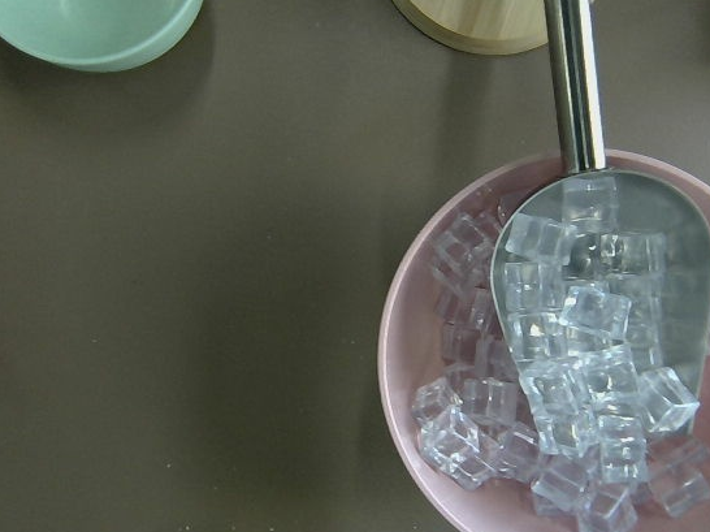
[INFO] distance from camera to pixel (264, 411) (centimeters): 37.1
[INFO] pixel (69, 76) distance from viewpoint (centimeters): 38.5
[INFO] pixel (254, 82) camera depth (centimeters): 38.3
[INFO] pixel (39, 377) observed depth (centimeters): 37.4
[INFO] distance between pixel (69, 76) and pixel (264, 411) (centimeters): 24.3
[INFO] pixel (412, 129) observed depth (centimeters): 38.0
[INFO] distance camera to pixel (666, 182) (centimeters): 25.6
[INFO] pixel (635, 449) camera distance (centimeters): 28.0
